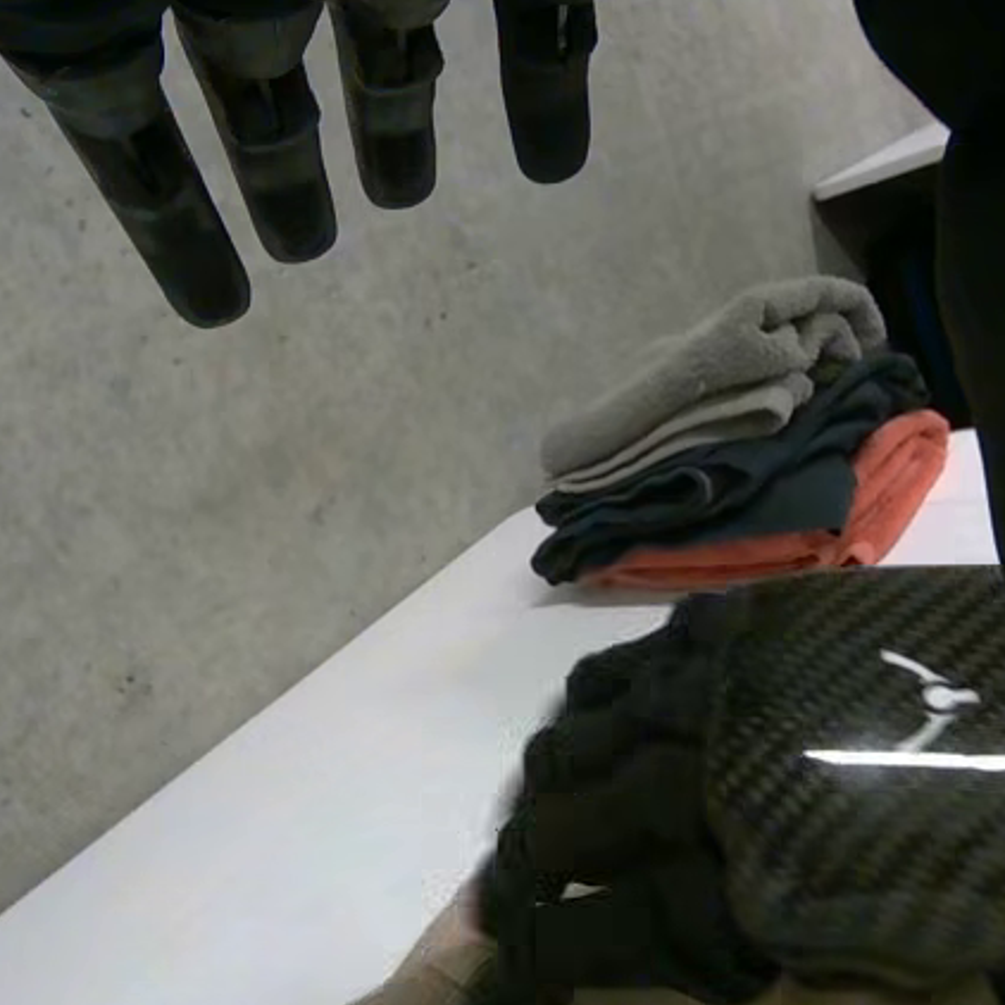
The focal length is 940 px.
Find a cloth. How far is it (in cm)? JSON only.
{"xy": [777, 329], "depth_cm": 54.1}
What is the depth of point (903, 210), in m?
1.719
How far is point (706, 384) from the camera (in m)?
0.540
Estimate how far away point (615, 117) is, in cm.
118.5
